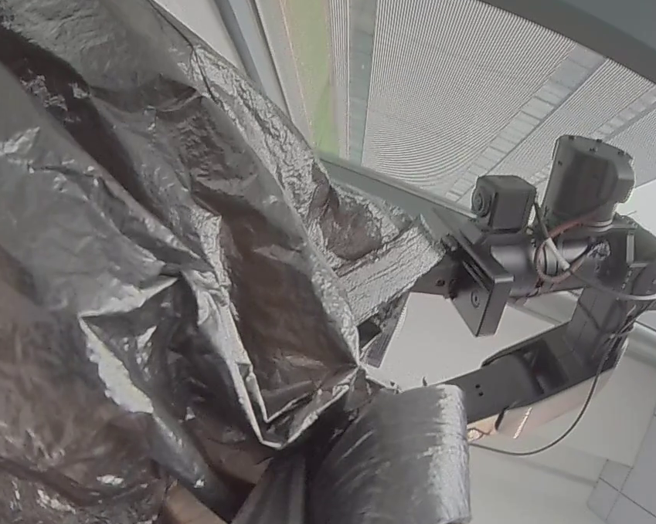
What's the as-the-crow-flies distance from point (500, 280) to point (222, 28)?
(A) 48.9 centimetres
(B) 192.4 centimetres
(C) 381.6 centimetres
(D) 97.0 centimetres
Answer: (D)
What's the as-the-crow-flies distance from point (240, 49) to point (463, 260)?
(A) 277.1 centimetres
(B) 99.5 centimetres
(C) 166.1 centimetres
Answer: (B)
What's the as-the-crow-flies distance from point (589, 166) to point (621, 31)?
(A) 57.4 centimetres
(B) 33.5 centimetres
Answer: (B)
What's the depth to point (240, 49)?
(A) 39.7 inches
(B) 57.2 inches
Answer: (A)
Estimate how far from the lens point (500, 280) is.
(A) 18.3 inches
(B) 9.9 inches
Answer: (B)
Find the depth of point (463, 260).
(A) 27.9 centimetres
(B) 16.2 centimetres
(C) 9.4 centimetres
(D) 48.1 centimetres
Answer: (A)
